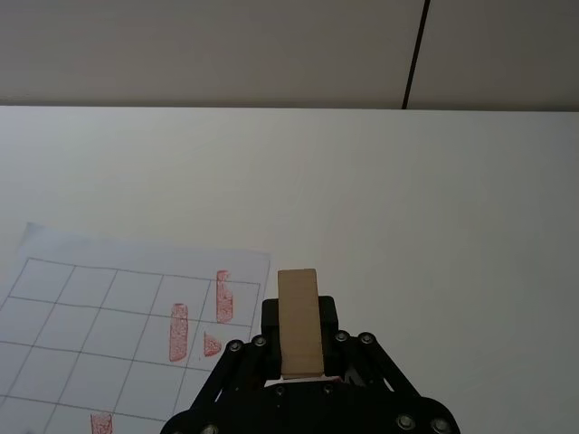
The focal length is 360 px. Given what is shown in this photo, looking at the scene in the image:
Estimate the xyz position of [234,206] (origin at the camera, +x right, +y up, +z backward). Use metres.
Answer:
(-0.047, 0.010, -0.316)

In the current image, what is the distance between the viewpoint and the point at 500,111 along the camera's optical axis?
0.352 metres

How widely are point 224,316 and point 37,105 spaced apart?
36.4cm

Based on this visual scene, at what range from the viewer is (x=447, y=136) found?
34.1 centimetres

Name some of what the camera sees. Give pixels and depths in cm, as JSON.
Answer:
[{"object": "gridded paper", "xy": [109, 316], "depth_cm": 26.6}, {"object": "stamp", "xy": [298, 321], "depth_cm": 16.1}]

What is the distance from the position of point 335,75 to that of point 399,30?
2.76 inches

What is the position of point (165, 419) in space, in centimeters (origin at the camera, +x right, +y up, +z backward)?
(-7.9, -12.9, -22.6)

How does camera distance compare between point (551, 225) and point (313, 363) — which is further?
point (551, 225)

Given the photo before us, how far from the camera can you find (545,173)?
0.313 m

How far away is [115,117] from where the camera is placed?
38.9 centimetres

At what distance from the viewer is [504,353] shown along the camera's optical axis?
239 mm

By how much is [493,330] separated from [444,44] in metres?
0.240

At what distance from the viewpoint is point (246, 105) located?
1.284ft

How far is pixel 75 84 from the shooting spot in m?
0.393

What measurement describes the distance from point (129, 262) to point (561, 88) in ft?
1.379

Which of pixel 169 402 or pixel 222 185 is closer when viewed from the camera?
pixel 169 402

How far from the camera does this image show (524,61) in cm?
31.5

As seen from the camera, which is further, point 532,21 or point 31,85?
point 31,85
